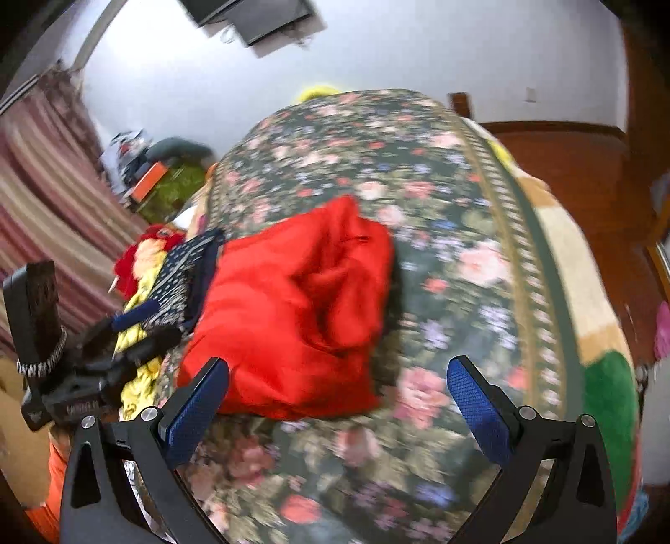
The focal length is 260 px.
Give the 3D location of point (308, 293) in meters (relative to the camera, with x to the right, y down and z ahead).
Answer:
(-0.024, 0.009, 0.219)

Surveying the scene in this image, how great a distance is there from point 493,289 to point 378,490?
20.1 centimetres

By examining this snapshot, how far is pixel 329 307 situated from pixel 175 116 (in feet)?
6.450

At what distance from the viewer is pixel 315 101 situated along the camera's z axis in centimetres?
62.5

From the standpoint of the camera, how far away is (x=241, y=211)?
1.799 ft

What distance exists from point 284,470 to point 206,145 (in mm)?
1992

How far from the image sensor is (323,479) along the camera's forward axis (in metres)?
0.150

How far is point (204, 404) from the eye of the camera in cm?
8.0

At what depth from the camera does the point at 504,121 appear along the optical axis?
42.93 inches

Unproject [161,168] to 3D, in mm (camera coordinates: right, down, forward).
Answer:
(-1128, -738, 1247)

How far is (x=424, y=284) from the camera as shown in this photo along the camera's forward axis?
25.6 centimetres

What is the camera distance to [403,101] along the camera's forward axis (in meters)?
0.553

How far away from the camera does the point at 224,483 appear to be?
16.9 cm

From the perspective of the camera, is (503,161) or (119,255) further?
(119,255)

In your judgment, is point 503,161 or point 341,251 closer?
point 341,251

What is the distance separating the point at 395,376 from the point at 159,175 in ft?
5.805

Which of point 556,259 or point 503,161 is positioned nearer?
point 556,259
